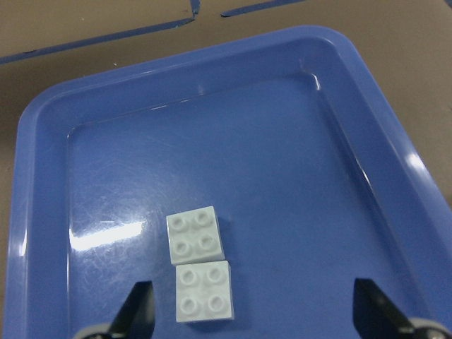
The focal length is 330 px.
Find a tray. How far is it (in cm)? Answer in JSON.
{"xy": [272, 128], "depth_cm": 26.3}
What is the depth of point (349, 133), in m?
0.25
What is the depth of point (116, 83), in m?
0.26
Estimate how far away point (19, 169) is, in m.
0.23
